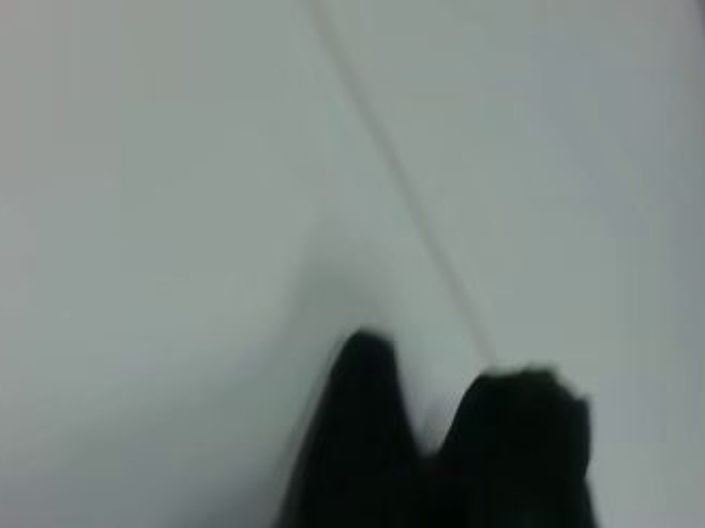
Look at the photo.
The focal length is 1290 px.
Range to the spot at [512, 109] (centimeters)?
48.6

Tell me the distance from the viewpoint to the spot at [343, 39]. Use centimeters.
36.7

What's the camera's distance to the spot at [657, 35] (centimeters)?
77.4

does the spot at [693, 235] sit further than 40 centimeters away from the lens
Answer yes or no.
yes

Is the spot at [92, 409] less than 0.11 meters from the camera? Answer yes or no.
no

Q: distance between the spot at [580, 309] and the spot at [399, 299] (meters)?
0.160

